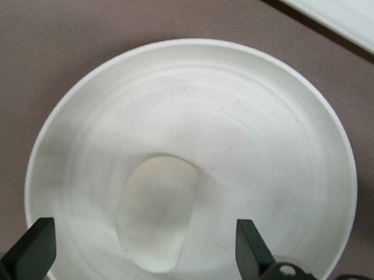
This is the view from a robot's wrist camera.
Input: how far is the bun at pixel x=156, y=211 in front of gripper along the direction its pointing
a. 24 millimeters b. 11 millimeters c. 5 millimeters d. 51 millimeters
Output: a.
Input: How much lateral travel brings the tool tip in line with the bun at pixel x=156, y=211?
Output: Right: 5 millimeters
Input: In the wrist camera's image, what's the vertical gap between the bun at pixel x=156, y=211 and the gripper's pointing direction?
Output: Up: 5 millimeters
